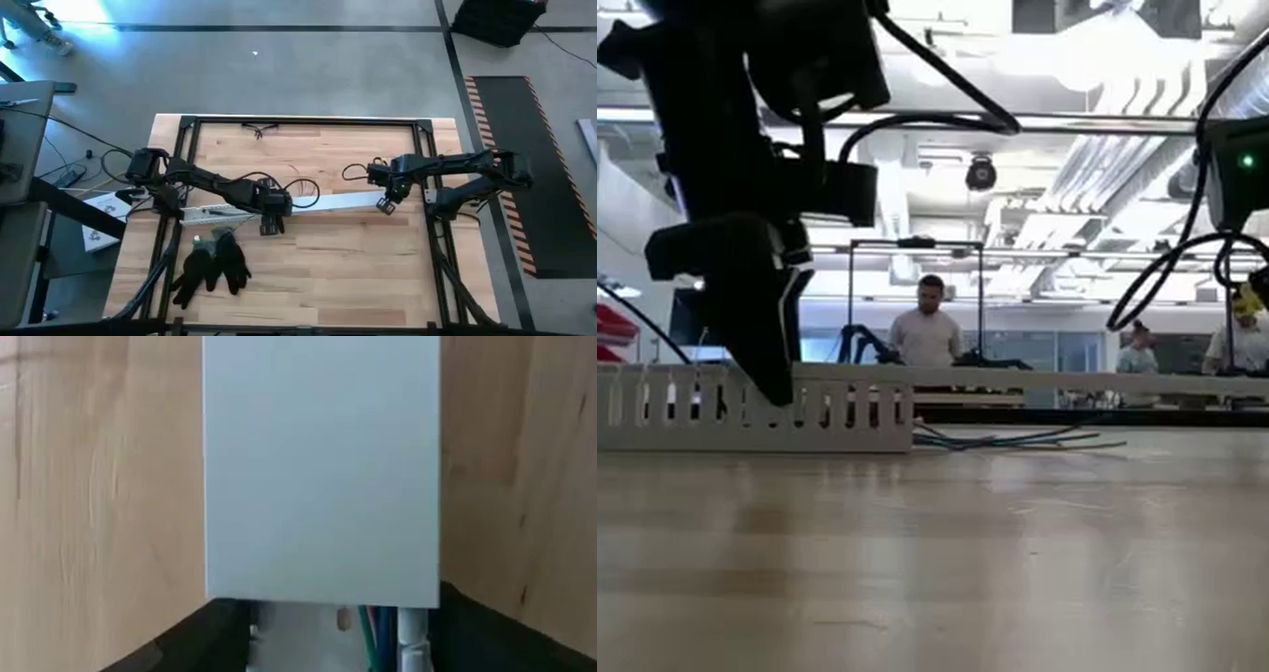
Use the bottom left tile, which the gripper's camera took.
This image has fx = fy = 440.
What left/right and up/down correction puts the flat white cover near (320, 445) dead ahead of the jaws in millimetres? Move 5 mm to the left and 41 mm up.
